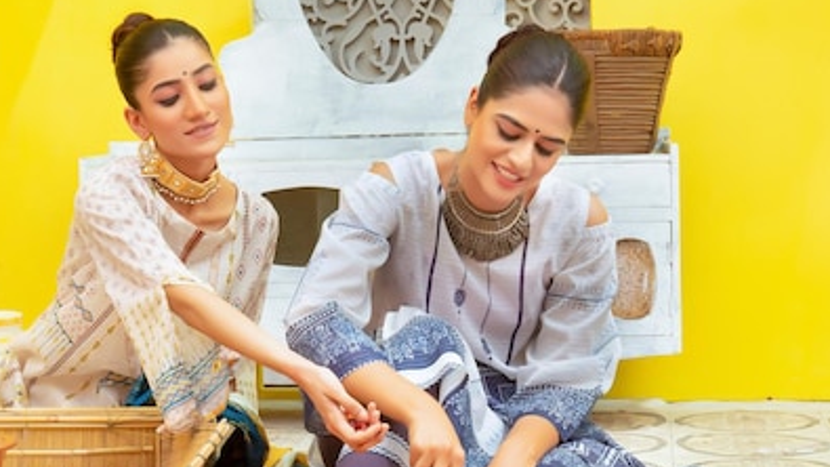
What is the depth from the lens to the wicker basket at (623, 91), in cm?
390.0
